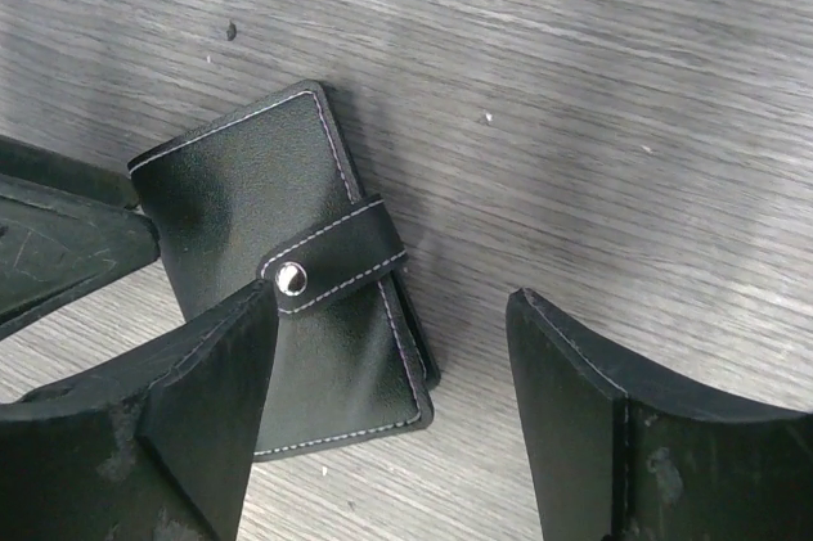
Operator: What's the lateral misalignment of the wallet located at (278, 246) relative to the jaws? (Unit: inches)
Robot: 1.3 in to the left
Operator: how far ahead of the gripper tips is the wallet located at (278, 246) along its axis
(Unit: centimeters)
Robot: 1.9 cm
